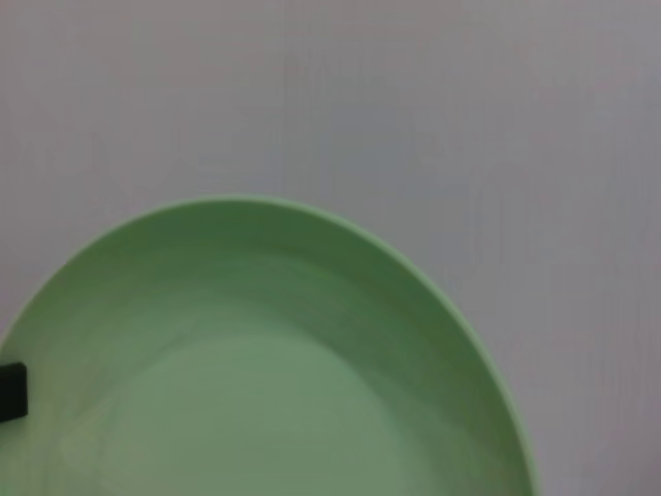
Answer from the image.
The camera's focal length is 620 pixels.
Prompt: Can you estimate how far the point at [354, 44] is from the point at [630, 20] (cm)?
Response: approx 12.2 cm

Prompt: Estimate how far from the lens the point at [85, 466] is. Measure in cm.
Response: 23.2 cm or so.

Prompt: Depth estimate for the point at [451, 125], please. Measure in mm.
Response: Its depth is about 284 mm.

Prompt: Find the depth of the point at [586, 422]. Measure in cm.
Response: Roughly 27.2 cm.

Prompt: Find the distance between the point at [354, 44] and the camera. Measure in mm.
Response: 290 mm from the camera.

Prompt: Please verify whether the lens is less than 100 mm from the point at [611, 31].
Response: Nope

